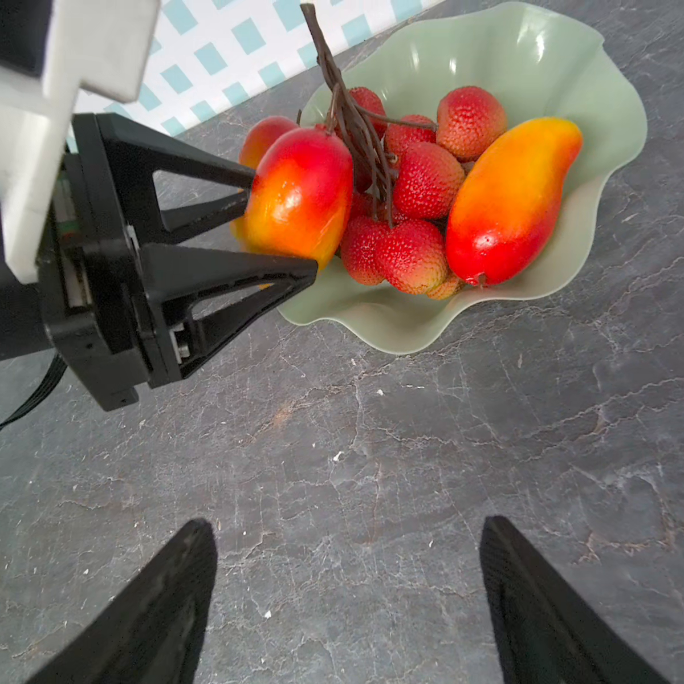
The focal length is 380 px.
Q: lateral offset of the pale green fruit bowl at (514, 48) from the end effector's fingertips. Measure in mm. right by 108
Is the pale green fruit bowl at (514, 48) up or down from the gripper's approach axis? up
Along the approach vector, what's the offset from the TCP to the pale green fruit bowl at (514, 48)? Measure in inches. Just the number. 8.8
